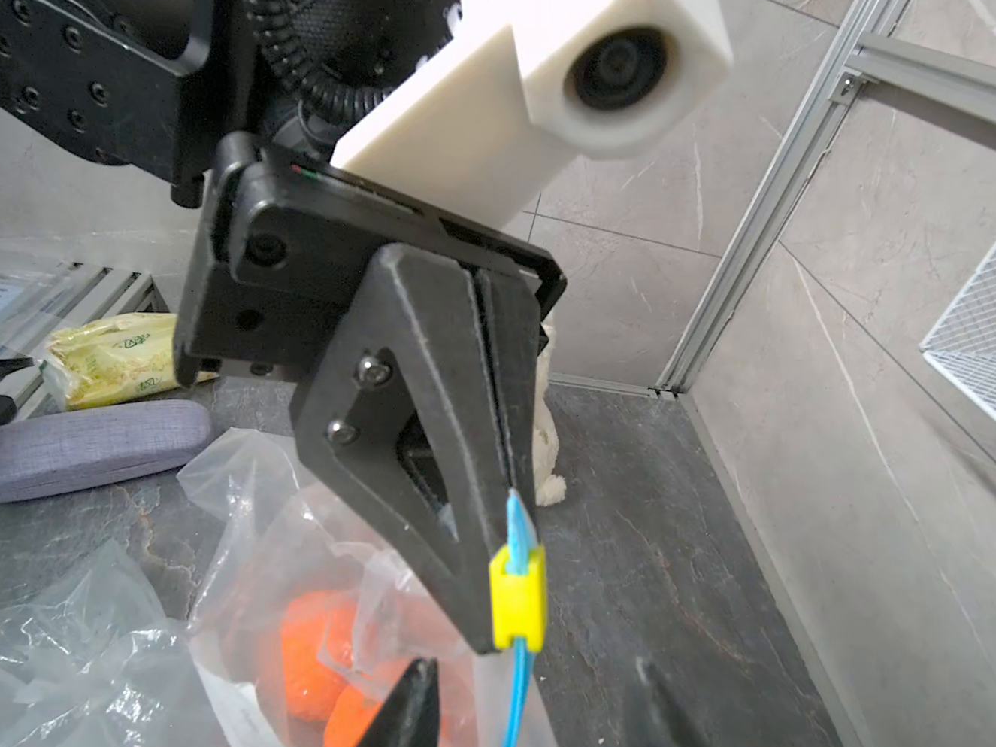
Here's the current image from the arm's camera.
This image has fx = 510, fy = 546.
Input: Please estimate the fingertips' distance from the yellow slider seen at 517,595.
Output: 2.0 cm
